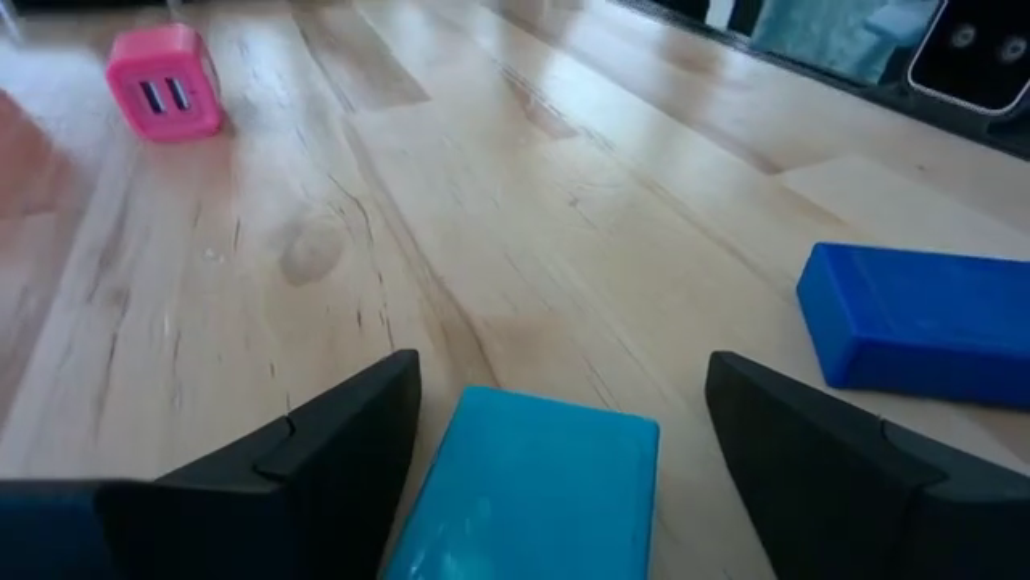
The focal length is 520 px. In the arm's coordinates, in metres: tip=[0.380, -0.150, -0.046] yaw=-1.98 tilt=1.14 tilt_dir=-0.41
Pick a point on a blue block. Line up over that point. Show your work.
Blue block: pixel (535, 506)
Spot straight below the gripper: (565, 389)
Error right in the picture ≈ -0.007 m
Error up in the picture ≈ -0.031 m
Picture right, in the arm's axes = (cos(yaw), sin(yaw)) = (cos(-1.98), sin(-1.98)) = (-0.398, -0.917)
Picture up, in the arm's axes = (-sin(yaw), cos(yaw)) = (0.917, -0.398)
Move = error right · picture right + error up · picture up = -0.007 · (-0.398, -0.917) + (-0.031) · (0.917, -0.398) = (-0.026, 0.019) m
Target = tip + move = (0.380, -0.150) + (-0.026, 0.019) = (0.354, -0.131) m
Length of the move = √((-0.026)² + 0.019²) = 0.032 m
Lined up to begin with (within 0.02 m)? 0.032 ≥ 0.02, so no
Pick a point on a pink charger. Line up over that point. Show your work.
Pink charger: pixel (163, 78)
Spot straight below the gripper: (565, 389)
Error right in the picture ≈ -0.136 m
Error up in the picture ≈ 0.118 m
Picture right, in the arm's axes = (cos(yaw), sin(yaw)) = (cos(-1.98), sin(-1.98)) = (-0.398, -0.917)
Picture up, in the arm's axes = (-sin(yaw), cos(yaw)) = (0.917, -0.398)
Move = error right · picture right + error up · picture up = -0.136 · (-0.398, -0.917) + 0.118 · (0.917, -0.398) = (0.162, 0.078) m
Target = tip + move = (0.380, -0.150) + (0.162, 0.078) = (0.542, -0.072) m
Length of the move = √(0.162² + 0.078²) = 0.180 m
Lined up to begin with (within 0.02 m)? 0.180 ≥ 0.02, so no
